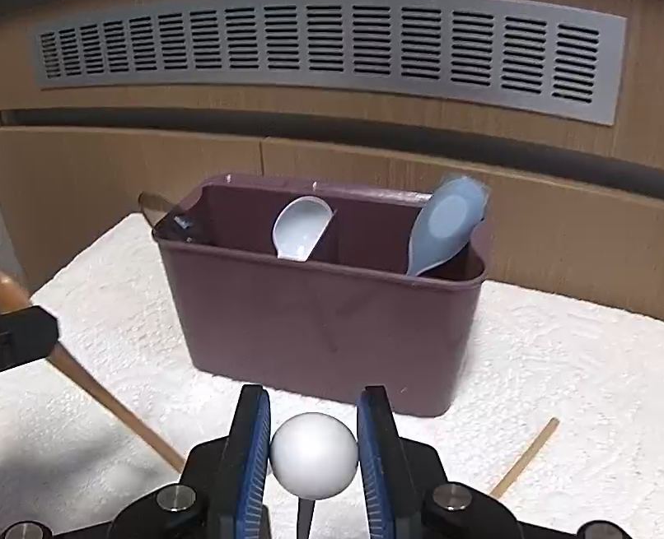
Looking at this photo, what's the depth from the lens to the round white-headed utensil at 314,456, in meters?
0.111m

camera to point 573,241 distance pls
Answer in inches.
14.6in

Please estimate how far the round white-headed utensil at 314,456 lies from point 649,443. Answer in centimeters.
26.3cm

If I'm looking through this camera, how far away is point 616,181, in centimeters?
34.1cm

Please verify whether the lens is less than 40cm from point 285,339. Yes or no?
yes

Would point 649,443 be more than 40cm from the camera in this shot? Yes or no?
no

